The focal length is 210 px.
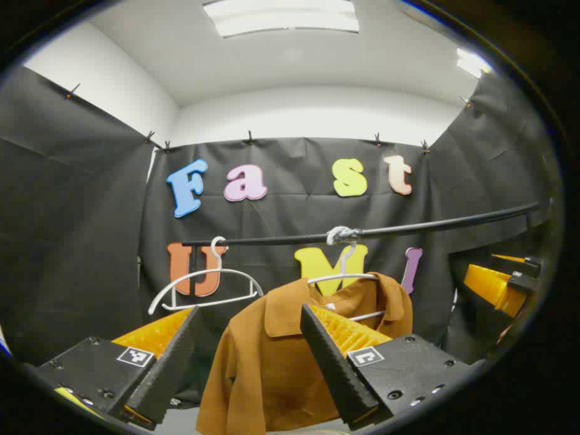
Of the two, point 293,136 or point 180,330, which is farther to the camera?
point 293,136

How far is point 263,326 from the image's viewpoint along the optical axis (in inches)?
9.53

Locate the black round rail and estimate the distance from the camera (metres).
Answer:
(419, 228), 0.265 metres

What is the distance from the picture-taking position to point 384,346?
0.228 feet

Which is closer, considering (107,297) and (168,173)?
(107,297)

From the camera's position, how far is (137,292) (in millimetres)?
736

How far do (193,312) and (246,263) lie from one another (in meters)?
0.770

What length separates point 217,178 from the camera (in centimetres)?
104.6

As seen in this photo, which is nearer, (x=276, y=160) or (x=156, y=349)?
(x=156, y=349)

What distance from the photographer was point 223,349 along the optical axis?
0.753 feet

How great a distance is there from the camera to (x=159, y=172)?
1.046 m

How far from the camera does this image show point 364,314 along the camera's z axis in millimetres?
303

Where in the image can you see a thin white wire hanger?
(345, 276)

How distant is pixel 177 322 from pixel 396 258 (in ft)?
3.165

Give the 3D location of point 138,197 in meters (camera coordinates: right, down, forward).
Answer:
(-0.855, -0.133, 0.908)

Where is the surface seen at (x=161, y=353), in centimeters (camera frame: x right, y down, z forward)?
(-5.7, 7.5, 6.0)

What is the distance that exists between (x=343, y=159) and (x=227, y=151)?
682 millimetres

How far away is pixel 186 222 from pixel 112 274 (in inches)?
19.83

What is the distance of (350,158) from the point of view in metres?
1.031
